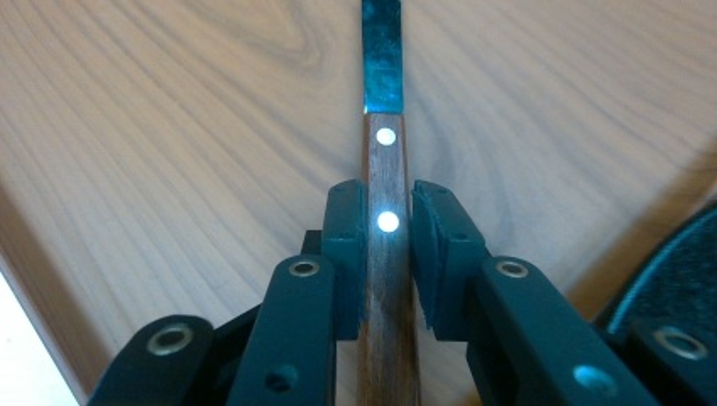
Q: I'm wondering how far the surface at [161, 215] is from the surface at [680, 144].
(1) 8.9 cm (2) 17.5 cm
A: (2) 17.5 cm
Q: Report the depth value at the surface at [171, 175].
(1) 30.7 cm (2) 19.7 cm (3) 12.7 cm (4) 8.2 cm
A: (3) 12.7 cm
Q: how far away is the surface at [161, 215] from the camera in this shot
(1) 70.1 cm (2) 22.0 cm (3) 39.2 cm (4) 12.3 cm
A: (4) 12.3 cm
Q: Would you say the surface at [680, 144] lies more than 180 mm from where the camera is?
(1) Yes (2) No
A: (2) No
